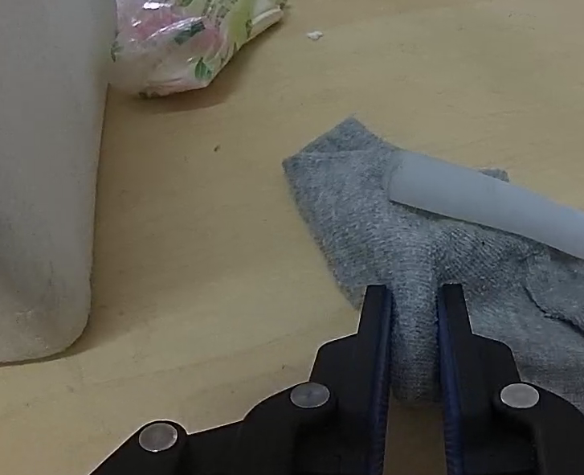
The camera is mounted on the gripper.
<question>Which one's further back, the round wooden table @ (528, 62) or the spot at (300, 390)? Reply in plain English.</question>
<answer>As for the round wooden table @ (528, 62) and the spot at (300, 390), the farther away is the round wooden table @ (528, 62).</answer>
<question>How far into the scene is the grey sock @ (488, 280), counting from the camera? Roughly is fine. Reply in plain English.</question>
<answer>Relative to the camera, the grey sock @ (488, 280) sits at a depth of 123 mm.</answer>
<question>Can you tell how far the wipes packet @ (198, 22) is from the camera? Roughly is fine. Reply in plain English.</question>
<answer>The wipes packet @ (198, 22) has a depth from the camera of 167 mm.</answer>
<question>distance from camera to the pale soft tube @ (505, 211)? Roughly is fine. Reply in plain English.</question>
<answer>By my estimate, the pale soft tube @ (505, 211) is 124 mm from the camera.</answer>
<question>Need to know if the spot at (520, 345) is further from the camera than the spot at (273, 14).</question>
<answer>No.</answer>
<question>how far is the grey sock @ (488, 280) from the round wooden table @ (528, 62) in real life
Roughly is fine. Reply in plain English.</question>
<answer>A straight line from the round wooden table @ (528, 62) to the grey sock @ (488, 280) would be 128 mm long.</answer>
